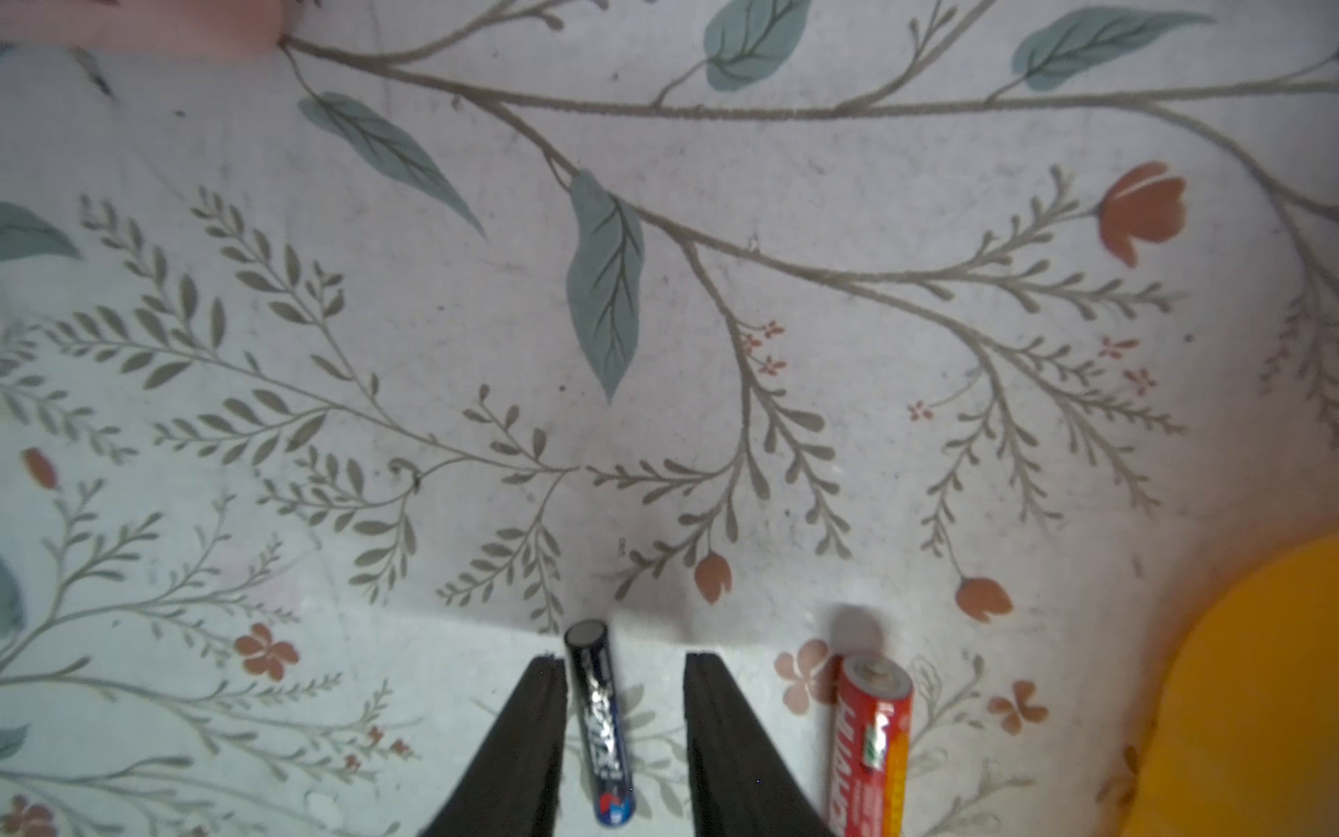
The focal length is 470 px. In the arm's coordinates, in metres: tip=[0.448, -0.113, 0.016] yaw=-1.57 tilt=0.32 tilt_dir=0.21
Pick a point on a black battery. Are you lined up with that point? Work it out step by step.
Black battery: pixel (597, 724)
Going straight down, the gripper lands at: (642, 642)
Offset right in the picture ≈ -0.005 m
Offset up in the picture ≈ 0.007 m (measured in the arm's xy plane; from this camera angle, the point appears below the landing spot)
Picture right, in the arm's axes = (cos(yaw), sin(yaw)) = (cos(-1.57), sin(-1.57)) = (0.001, -1.000)
Picture up, in the arm's axes = (-sin(yaw), cos(yaw)) = (1.000, 0.001)
Move = offset right * picture right + offset up * picture up = -0.005 * (0.001, -1.000) + 0.007 * (1.000, 0.001) = (0.007, 0.005) m
New position = tip + move = (0.448, -0.113) + (0.007, 0.005) = (0.455, -0.108) m
Distance to move = sqrt(0.007^2 + 0.005^2) = 0.009 m
Lined up (within 0.02 m)? 0.009 < 0.02, so yes
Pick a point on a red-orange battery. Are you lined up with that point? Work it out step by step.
Red-orange battery: pixel (871, 745)
Going straight down, the gripper lands at: (642, 642)
Offset right in the picture ≈ 0.048 m
Offset up in the picture ≈ -0.013 m
Picture right, in the arm's axes = (cos(yaw), sin(yaw)) = (cos(-1.57), sin(-1.57)) = (0.001, -1.000)
Picture up, in the arm's axes = (-sin(yaw), cos(yaw)) = (1.000, 0.001)
Move = offset right * picture right + offset up * picture up = 0.048 * (0.001, -1.000) + (-0.013) * (1.000, 0.001) = (-0.013, -0.048) m
New position = tip + move = (0.448, -0.113) + (-0.013, -0.048) = (0.435, -0.161) m
Distance to move = sqrt((-0.013)^2 + (-0.048)^2) = 0.050 m
Lined up (within 0.02 m)? 0.050 >= 0.02, so no
